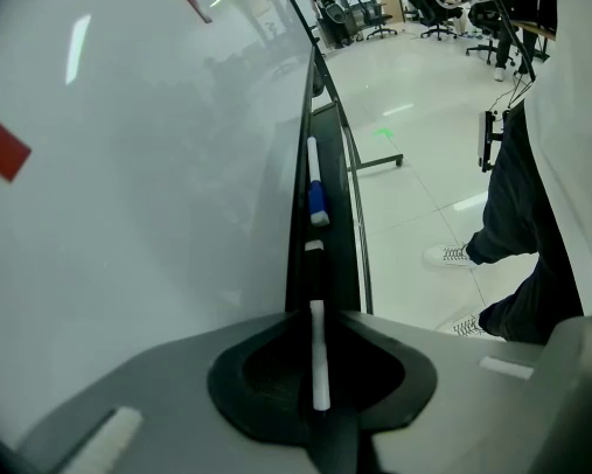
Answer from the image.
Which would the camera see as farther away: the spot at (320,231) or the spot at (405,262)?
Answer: The spot at (405,262).
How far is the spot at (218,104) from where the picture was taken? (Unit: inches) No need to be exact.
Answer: 3 inches.
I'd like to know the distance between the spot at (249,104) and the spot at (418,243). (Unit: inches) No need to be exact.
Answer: 37 inches.
